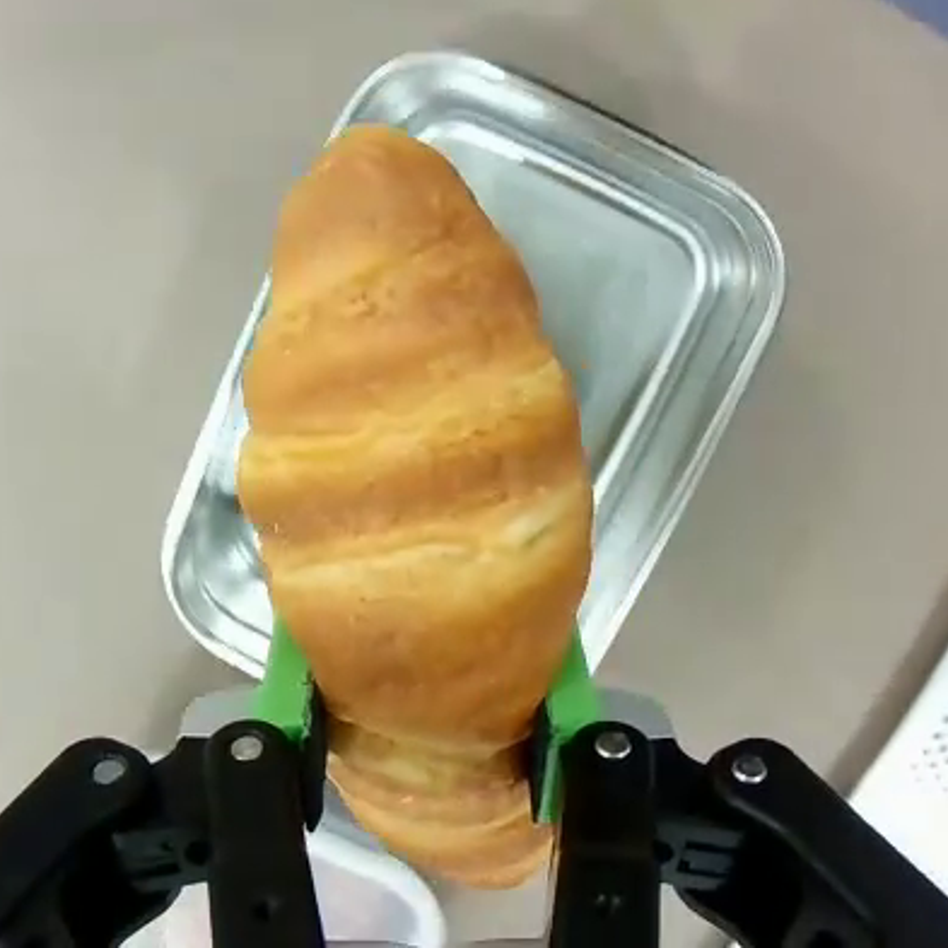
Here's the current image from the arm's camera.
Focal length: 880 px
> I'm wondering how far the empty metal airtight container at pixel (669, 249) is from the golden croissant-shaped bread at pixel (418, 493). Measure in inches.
My estimate is 7.2 in.
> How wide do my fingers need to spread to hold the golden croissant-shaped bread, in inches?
I'd put it at 1.9 in.
